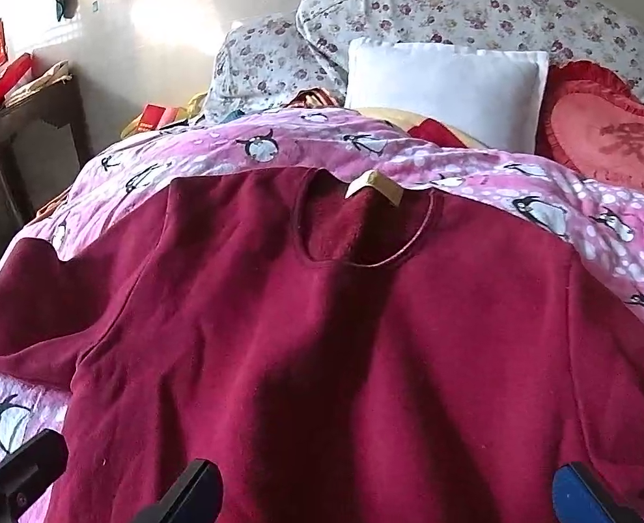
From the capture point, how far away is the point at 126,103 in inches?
57.21

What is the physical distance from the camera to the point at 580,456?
0.444 feet

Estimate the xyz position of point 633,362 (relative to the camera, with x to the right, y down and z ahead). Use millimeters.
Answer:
(155, 43, 151)

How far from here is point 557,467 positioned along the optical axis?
0.453 ft

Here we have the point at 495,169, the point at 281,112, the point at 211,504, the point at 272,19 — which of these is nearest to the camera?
the point at 211,504

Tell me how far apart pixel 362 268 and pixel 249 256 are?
80mm

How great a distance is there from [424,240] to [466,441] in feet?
0.455

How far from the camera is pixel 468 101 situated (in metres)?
0.650

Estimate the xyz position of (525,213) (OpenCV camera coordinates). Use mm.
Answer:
(157, -43, 286)

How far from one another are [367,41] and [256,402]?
2.697 feet

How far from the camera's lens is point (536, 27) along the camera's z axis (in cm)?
66.1

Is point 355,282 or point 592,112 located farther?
point 592,112

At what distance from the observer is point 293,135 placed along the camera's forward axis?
0.426m

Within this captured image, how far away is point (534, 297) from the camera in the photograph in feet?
0.656

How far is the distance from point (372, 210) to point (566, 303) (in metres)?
0.141

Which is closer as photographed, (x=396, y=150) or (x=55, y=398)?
(x=55, y=398)

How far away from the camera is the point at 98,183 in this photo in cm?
52.1

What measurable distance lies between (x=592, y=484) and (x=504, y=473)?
8.7 centimetres

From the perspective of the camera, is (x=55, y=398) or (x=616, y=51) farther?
(x=616, y=51)

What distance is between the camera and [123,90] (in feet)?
4.648

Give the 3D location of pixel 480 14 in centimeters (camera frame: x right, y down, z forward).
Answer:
(30.2, -55.4, 69.7)

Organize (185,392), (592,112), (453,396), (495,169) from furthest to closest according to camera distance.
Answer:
(592,112)
(495,169)
(185,392)
(453,396)

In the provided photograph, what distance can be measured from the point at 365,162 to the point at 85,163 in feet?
5.878
